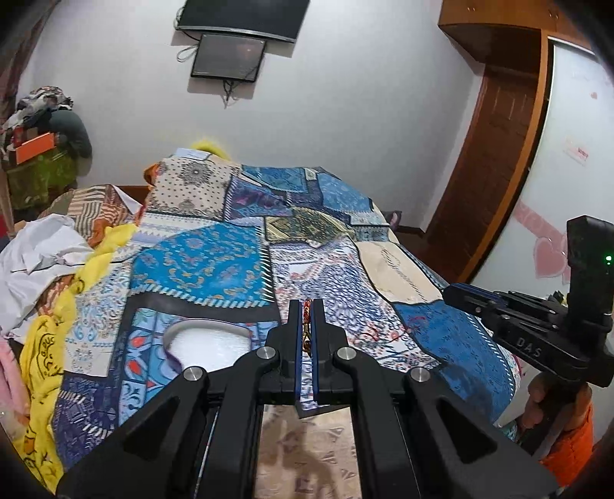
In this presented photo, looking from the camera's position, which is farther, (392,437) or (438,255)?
(438,255)

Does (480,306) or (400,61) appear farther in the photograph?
(400,61)

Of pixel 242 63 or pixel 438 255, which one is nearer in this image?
pixel 242 63

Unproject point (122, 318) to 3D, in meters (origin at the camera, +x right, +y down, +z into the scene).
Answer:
(-0.245, 0.094, 0.229)

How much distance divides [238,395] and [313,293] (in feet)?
0.876

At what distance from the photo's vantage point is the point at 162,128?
1126mm

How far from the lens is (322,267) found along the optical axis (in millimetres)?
379

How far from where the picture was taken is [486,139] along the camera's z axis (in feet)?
4.677

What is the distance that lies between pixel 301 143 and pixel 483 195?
4.852 feet

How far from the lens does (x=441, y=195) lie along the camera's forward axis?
6.604 ft

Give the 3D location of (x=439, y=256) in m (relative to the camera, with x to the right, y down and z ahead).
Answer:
(1.213, 0.083, 1.938)

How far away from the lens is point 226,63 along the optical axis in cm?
96.7

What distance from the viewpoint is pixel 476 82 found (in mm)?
1390

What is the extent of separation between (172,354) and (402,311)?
0.989ft

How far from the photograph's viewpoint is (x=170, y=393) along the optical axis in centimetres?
5.2

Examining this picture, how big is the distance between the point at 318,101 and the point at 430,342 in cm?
152.0

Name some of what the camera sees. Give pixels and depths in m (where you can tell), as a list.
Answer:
- patchwork bedspread (215,264): 0.354 m
- orange sleeve (567,445)
- wooden door (487,164): 1.424 m
- red braided cord bracelet (307,313)

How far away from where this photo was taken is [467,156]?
1663mm
